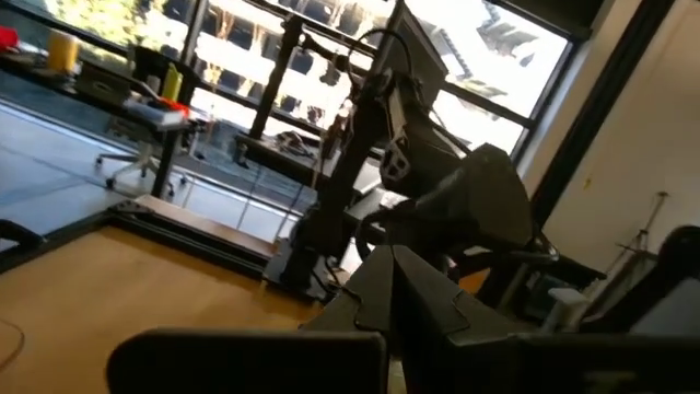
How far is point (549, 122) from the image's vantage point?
3186mm

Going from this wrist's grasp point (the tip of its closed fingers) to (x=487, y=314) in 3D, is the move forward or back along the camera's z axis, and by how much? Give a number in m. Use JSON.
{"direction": "back", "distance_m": 0.046}

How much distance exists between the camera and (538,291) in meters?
3.388

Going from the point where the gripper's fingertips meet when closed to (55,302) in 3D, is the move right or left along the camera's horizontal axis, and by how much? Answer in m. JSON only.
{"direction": "left", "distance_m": 0.399}

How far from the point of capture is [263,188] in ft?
10.924

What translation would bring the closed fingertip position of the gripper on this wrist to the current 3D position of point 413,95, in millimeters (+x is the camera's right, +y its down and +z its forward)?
(72, -161, 370)

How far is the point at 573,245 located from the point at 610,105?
315.1cm

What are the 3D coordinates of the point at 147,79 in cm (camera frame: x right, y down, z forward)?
(-133.0, -78.0, 225.7)

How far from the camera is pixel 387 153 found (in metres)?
0.382

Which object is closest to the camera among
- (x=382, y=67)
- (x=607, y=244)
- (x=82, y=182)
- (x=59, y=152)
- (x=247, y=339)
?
(x=247, y=339)

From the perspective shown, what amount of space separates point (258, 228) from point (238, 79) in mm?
1453

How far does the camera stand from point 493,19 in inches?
125.23

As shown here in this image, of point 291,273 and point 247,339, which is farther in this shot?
point 291,273

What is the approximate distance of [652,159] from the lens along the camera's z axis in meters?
2.990

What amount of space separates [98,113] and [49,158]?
711 millimetres

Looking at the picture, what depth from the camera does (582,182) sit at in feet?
10.101

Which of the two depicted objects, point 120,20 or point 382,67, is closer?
point 382,67

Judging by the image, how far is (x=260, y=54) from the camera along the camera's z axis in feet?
10.549

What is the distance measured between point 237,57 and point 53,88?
174.6 cm

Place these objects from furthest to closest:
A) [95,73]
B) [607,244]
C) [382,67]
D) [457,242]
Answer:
[607,244] → [95,73] → [382,67] → [457,242]

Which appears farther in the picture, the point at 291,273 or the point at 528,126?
the point at 528,126

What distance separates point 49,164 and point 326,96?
2.215 metres

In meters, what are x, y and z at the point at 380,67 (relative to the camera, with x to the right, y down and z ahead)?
(0.070, -0.350, 0.928)

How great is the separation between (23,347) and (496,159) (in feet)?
1.720

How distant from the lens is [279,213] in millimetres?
3251

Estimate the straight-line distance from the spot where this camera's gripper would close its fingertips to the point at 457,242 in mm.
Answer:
170

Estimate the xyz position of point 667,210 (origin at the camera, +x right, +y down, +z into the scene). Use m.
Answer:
(2.790, 0.091, 3.100)
